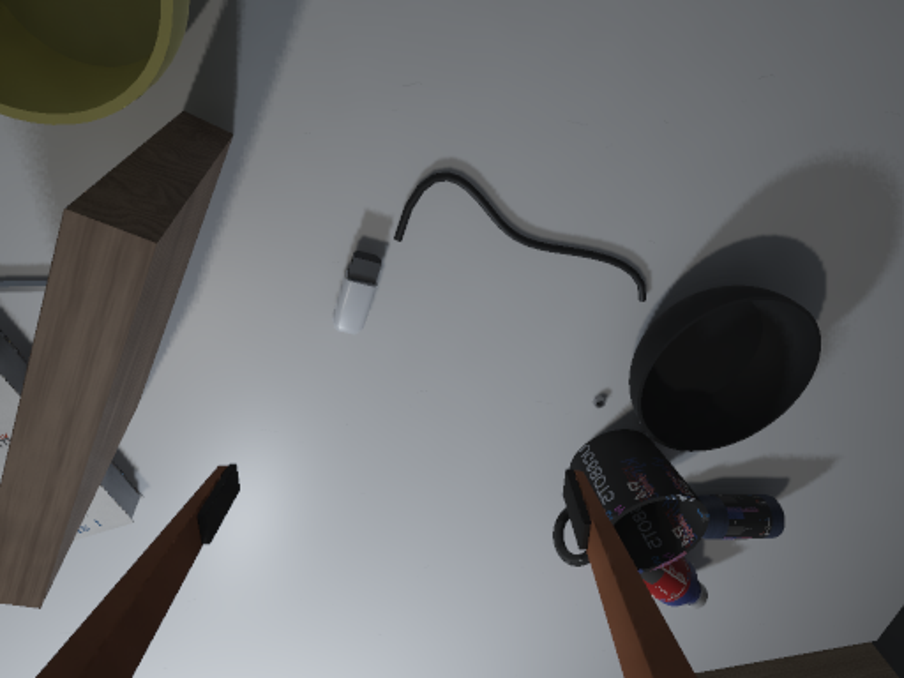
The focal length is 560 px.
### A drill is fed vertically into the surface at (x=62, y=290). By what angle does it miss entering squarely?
0°.

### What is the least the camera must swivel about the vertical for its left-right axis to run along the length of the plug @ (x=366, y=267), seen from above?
70°.

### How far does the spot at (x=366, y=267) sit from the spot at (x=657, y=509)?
350 millimeters.

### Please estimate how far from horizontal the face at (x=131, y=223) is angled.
89°.

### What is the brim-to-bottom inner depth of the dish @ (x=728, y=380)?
43 millimeters.

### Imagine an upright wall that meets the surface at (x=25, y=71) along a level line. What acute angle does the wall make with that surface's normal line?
81°.

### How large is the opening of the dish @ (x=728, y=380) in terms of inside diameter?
141 millimeters.

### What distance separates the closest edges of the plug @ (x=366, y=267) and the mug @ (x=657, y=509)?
237 millimeters.

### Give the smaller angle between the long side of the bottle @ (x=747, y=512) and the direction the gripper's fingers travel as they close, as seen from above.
9°.

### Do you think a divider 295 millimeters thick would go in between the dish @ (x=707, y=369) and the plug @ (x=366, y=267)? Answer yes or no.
No.

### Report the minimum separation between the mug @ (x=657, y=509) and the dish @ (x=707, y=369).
17 millimeters.

